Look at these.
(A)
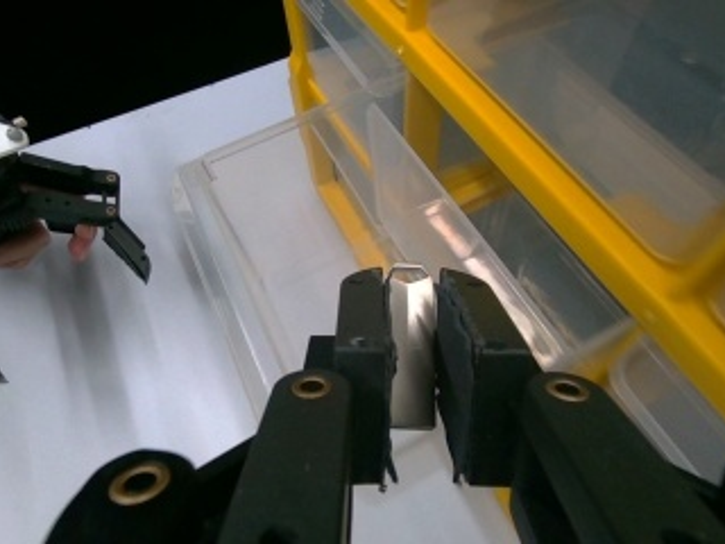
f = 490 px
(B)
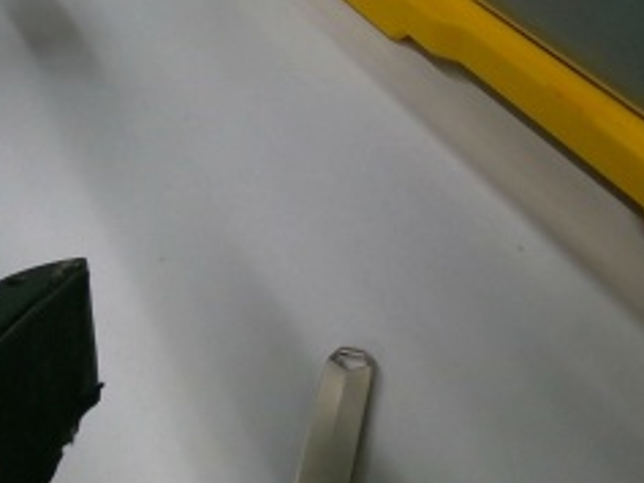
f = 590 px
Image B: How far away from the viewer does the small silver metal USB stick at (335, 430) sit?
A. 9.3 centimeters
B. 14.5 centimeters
B. 14.5 centimeters
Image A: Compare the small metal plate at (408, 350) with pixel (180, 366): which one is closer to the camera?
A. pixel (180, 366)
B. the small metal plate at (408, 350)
B. the small metal plate at (408, 350)
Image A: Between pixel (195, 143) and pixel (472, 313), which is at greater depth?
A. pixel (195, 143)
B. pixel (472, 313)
A. pixel (195, 143)
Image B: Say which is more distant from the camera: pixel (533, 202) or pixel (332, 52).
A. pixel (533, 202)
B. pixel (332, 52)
B. pixel (332, 52)
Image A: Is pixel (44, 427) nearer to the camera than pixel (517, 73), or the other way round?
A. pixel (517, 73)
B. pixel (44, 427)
A. pixel (517, 73)
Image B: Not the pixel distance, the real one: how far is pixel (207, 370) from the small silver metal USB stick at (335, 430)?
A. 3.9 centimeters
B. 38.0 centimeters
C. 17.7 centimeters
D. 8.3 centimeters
A. 3.9 centimeters
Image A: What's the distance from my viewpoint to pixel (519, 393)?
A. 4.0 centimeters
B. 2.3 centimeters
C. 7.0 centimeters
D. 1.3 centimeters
C. 7.0 centimeters
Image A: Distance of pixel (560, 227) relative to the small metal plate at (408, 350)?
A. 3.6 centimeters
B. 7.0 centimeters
B. 7.0 centimeters
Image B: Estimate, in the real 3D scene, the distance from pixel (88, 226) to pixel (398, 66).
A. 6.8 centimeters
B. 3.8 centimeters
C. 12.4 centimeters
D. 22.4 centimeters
C. 12.4 centimeters
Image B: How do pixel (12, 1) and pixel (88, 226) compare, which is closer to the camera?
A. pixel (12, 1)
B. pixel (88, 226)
B. pixel (88, 226)
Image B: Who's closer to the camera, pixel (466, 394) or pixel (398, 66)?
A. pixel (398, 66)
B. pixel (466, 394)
B. pixel (466, 394)
